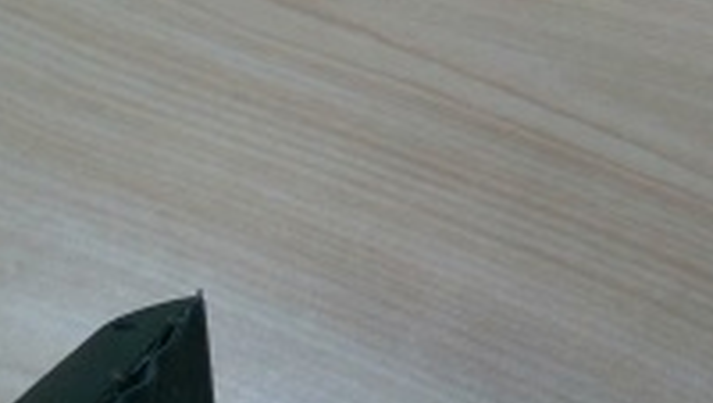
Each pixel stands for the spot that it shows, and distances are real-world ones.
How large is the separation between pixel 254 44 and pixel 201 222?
0.048 meters

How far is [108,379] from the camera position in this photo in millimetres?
77

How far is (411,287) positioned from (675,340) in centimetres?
5.0

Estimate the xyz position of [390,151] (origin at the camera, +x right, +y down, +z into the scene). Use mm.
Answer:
(8, -10, 165)

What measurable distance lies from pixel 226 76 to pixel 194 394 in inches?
4.05

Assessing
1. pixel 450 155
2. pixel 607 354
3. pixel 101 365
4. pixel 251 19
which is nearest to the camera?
pixel 101 365

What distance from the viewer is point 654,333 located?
13.5 cm

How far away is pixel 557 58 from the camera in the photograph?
0.173 m

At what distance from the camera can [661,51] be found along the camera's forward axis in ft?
0.560

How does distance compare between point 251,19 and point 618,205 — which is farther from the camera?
point 251,19

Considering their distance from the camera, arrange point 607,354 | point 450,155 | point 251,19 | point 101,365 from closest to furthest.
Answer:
1. point 101,365
2. point 607,354
3. point 450,155
4. point 251,19

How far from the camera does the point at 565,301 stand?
0.141m

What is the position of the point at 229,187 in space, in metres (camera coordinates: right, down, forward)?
(-0.025, -0.003, 0.165)

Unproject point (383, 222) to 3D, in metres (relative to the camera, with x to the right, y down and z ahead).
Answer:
(0.006, 0.004, 0.155)

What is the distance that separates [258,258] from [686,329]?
0.082 metres

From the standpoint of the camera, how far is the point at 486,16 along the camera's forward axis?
18.3cm

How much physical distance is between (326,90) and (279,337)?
59mm

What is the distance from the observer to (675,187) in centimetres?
15.1

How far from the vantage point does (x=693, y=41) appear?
6.75 inches

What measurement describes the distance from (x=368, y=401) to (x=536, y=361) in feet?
0.101

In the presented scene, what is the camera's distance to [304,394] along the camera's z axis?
137 mm

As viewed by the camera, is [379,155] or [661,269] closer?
[661,269]
